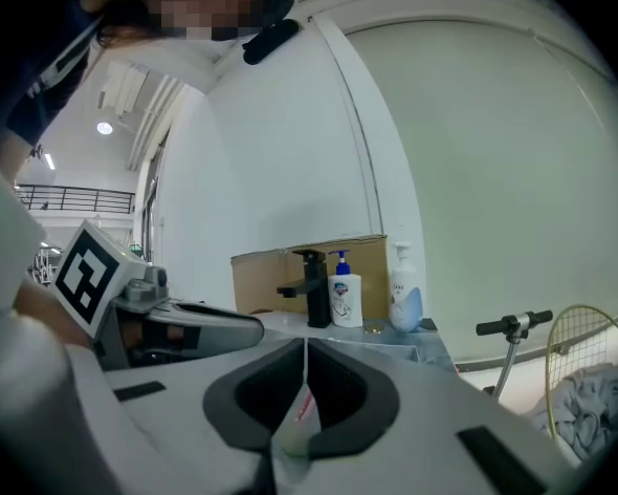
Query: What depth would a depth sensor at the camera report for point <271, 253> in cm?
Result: 53.0 centimetres
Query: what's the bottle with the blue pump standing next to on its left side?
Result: It's right next to the black faucet.
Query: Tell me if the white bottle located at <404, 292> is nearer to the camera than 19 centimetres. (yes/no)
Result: no
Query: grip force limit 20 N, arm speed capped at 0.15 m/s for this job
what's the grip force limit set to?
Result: 20 N
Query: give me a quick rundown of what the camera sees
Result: Dark gripper jaws are in the foreground, facing a counter with a black faucet, two pump bottles and a piece of cardboard behind them. On the right there's a racket, a handlebar with black grips and some crumpled grey fabric. A person leans in at the upper left, near a white block with a black and white square marker.
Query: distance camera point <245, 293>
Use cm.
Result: 59.2 centimetres
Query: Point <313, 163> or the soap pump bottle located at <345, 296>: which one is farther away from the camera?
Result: point <313, 163>
